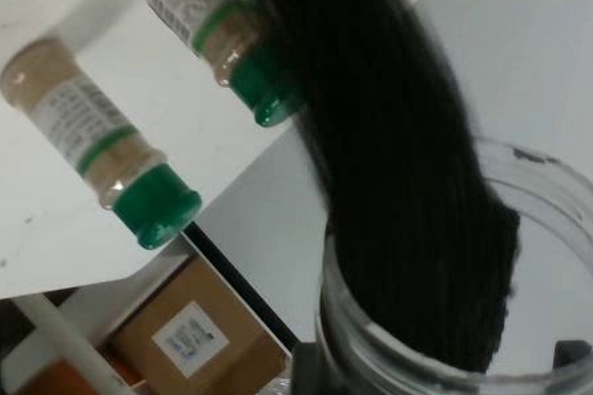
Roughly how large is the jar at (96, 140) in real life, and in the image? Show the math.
Real size ≈ 10.5 cm
Edge pixels: (17, 54), (179, 230)
Size in the image = √((179 - 17)² + (230 - 54)²) = 239 px
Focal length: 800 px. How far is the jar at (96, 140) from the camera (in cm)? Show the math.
Depth = focal length × real size / size in the image = 800 × 10.5 / 239 = 35.1 cm
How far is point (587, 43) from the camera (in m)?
0.87
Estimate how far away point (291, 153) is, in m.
1.09
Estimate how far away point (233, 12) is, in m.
0.34
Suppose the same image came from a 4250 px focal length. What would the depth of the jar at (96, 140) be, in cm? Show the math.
Depth = focal length × real size / size in the image = 4250 × 10.5 / 239 = 186.7 cm
